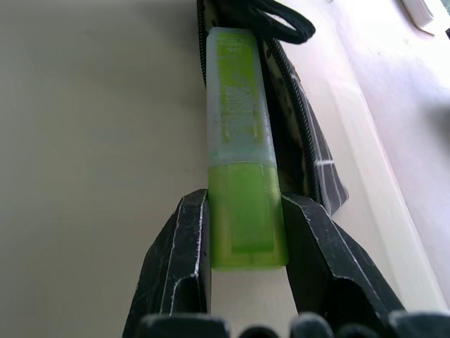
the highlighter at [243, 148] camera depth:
3.9in.
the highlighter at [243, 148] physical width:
0.9in.
